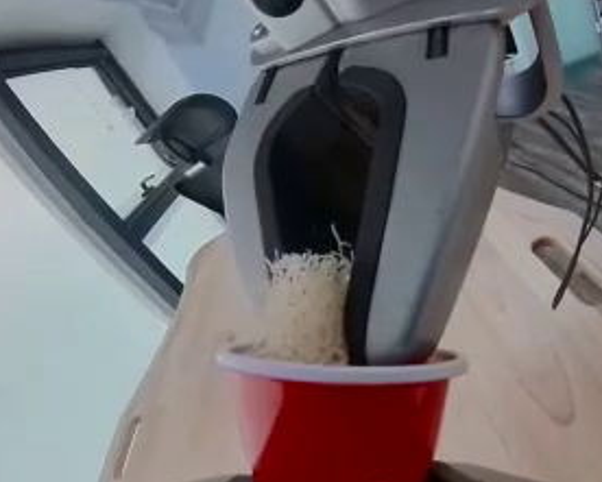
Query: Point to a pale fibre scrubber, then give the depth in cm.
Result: x=304, y=304, 7.5 cm
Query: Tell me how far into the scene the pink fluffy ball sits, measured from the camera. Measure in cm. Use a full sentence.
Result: There isn't a pink fluffy ball in this view.
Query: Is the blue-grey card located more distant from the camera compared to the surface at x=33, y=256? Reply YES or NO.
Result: I can't spot any blue-grey card.
